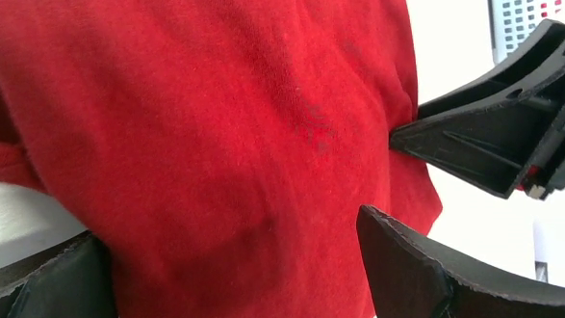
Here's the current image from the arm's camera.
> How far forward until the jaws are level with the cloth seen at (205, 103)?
Roughly 2.0 cm
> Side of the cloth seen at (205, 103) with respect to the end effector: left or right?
Left
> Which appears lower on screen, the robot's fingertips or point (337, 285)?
Point (337, 285)
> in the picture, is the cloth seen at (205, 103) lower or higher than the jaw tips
Higher
